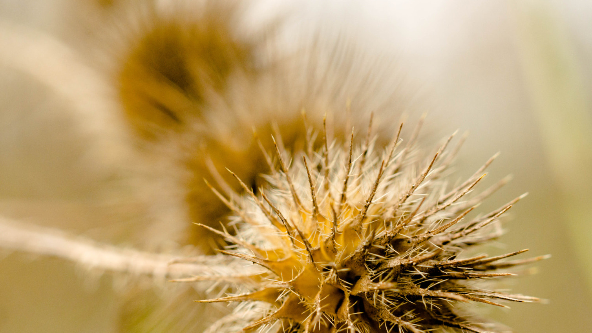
Could you estimate how far the golden yellow plant part at (362, 275) is from the camera? -> About 3.7 cm from the camera.
